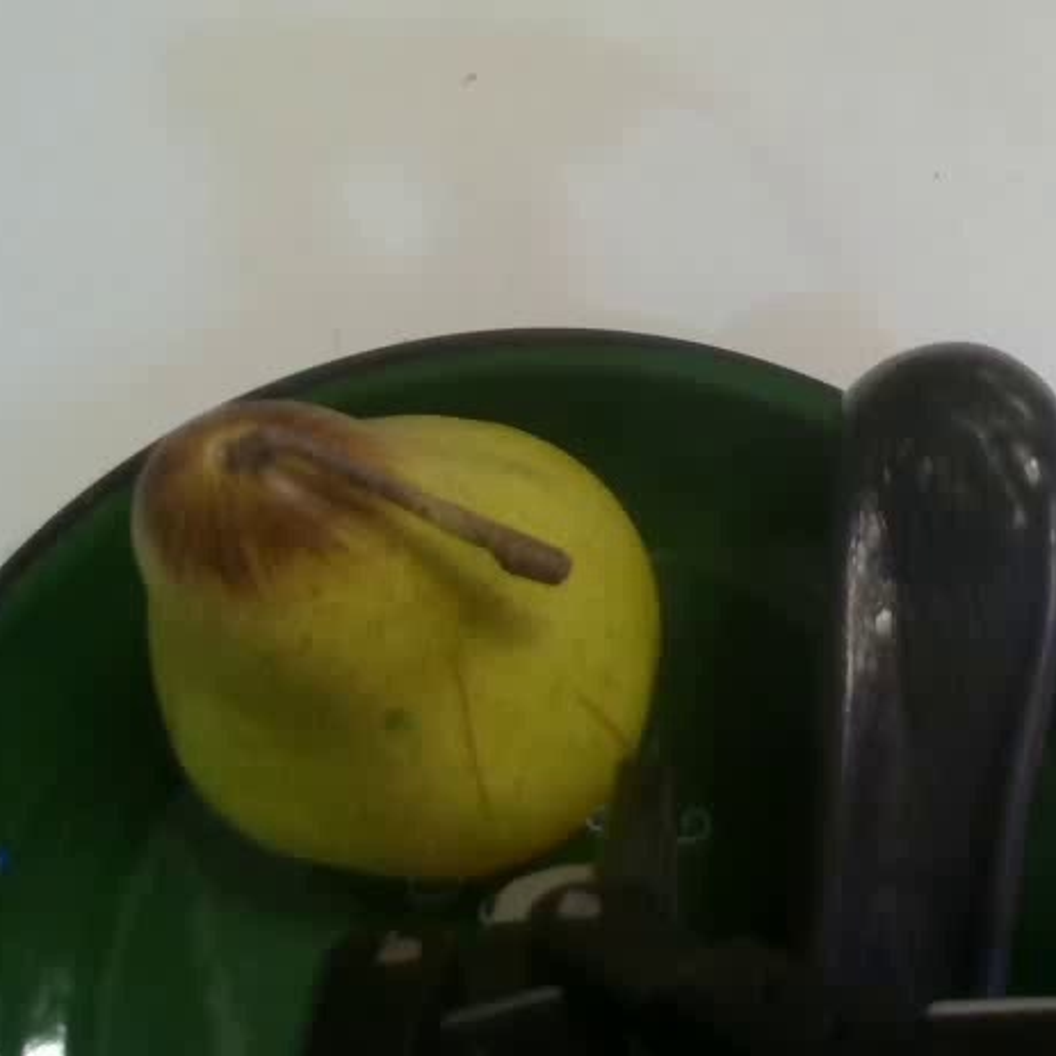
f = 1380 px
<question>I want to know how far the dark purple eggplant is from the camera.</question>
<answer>20.2 cm</answer>
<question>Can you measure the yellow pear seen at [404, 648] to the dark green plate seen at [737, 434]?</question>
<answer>9.0 cm</answer>
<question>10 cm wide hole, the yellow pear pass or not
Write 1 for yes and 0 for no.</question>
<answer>1</answer>
